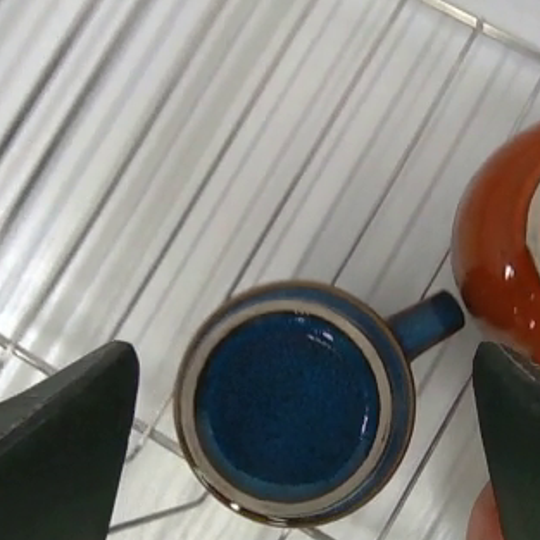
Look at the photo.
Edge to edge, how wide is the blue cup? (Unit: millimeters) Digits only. 58
